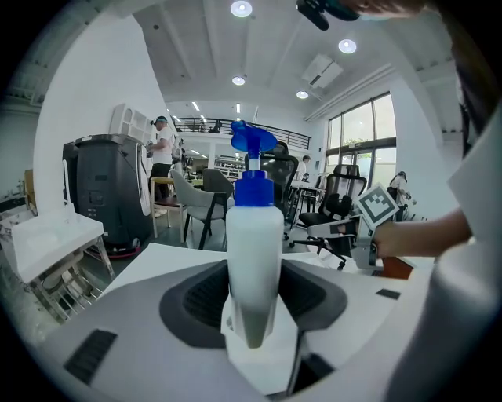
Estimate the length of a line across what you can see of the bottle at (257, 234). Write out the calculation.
Physical size ≈ 4.2 cm
Opposite edges: (227, 234), (281, 234)
Size in pixels = 281 - 227 = 54 px
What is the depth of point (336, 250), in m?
0.242
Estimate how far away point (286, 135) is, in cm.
551.6
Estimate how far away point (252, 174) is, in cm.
9.2
